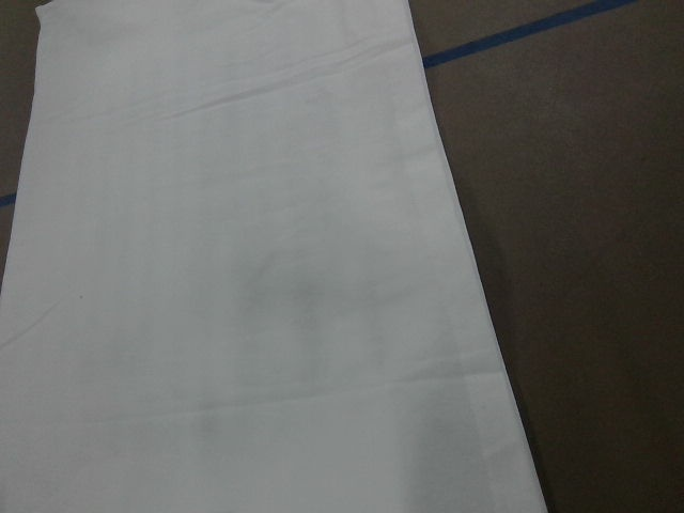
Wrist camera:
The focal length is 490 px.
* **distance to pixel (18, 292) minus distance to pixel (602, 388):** 5 inches
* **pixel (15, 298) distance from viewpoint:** 15 inches
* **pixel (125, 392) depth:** 13 inches
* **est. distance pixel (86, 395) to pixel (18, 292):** 4 inches
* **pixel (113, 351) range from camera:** 13 inches
